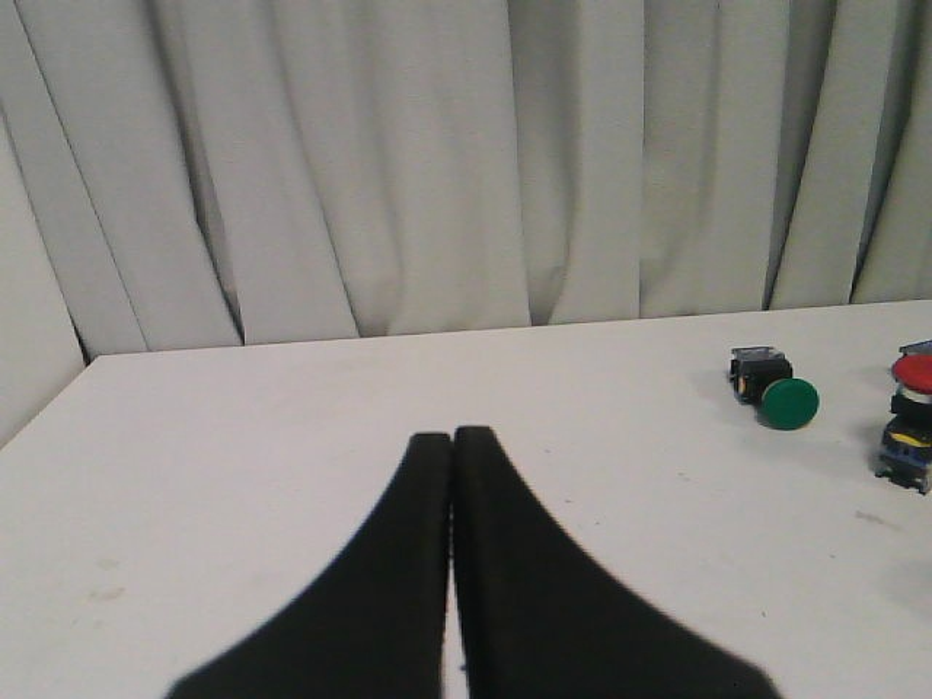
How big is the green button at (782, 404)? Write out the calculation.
Physical span ≈ 3.7 cm
Edges: (762, 404), (817, 404)
Span in pixels = 817 - 762 = 55 px
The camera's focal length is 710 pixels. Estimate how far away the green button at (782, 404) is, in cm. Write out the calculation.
Depth = focal length · physical span / span in pixels = 710 · 3.7 / 55 = 47.8 cm
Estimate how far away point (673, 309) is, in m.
0.684
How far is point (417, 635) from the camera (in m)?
0.066
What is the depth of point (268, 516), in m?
0.487
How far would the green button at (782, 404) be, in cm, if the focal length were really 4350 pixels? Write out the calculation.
Depth = focal length · physical span / span in pixels = 4350 · 3.7 / 55 = 292.6 cm
